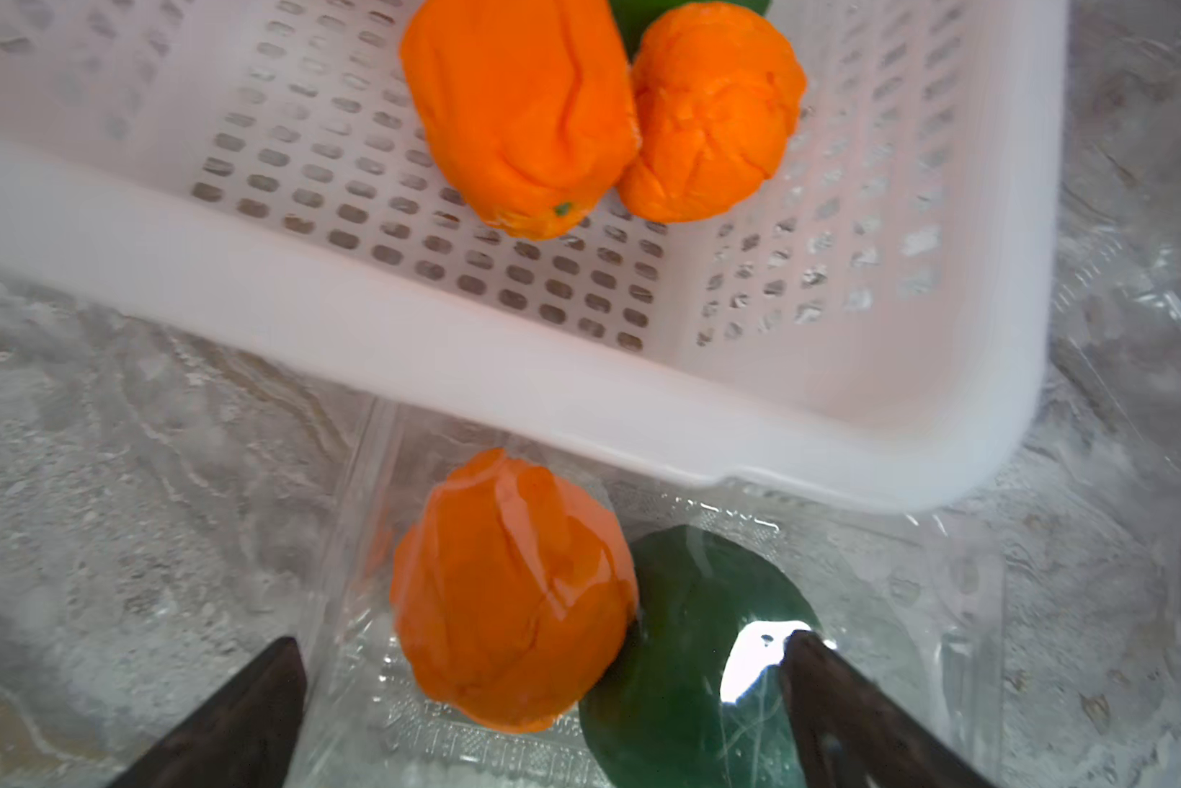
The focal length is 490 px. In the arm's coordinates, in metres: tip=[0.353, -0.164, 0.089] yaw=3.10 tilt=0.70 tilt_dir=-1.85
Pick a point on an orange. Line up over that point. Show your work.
Orange: at (509, 591)
Spot straight below the gripper: (536, 638)
Offset right in the image ≈ -0.006 m
Offset up in the image ≈ 0.009 m
Image right, in the arm's axes = (cos(yaw), sin(yaw)) = (cos(3.10), sin(3.10)) = (-0.999, 0.042)
Image up, in the arm's axes = (-sin(yaw), cos(yaw)) = (-0.042, -0.999)
Move = offset right × image right + offset up × image up = -0.006 × (-0.999, 0.042) + 0.009 × (-0.042, -0.999) = (0.006, -0.009) m
Goal = tip + move = (0.353, -0.164) + (0.006, -0.009) = (0.359, -0.173) m
Length of the move = √(0.006² + (-0.009)²) = 0.011 m
Lined up before moving (within 0.02 m)? 0.011 < 0.02, so yes
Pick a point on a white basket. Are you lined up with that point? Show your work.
White basket: at (458, 346)
Spot straight below the gripper: (536, 638)
Offset right in the image ≈ -0.019 m
Offset up in the image ≈ 0.050 m
Image right, in the arm's axes = (cos(yaw), sin(yaw)) = (cos(3.10), sin(3.10)) = (-0.999, 0.042)
Image up, in the arm's axes = (-sin(yaw), cos(yaw)) = (-0.042, -0.999)
Move = offset right × image right + offset up × image up = -0.019 × (-0.999, 0.042) + 0.050 × (-0.042, -0.999) = (0.017, -0.051) m
Goal = tip + move = (0.353, -0.164) + (0.017, -0.051) = (0.370, -0.215) m
Length of the move = √(0.017² + (-0.051)²) = 0.054 m
Lined up (within 0.02 m)? 0.054 ≥ 0.02, so no
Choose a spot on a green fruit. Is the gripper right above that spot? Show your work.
Green fruit: at (696, 667)
Spot straight below the gripper: (536, 638)
Offset right in the image ≈ 0.037 m
Offset up in the image ≈ -0.007 m
Image right, in the arm's axes = (cos(yaw), sin(yaw)) = (cos(3.10), sin(3.10)) = (-0.999, 0.042)
Image up, in the arm's axes = (-sin(yaw), cos(yaw)) = (-0.042, -0.999)
Move = offset right × image right + offset up × image up = 0.037 × (-0.999, 0.042) + (-0.007) × (-0.042, -0.999) = (-0.037, 0.009) m
Goal = tip + move = (0.353, -0.164) + (-0.037, 0.009) = (0.316, -0.155) m
Length of the move = √((-0.037)² + 0.009²) = 0.038 m
Lined up (within 0.02 m)? 0.038 ≥ 0.02, so no
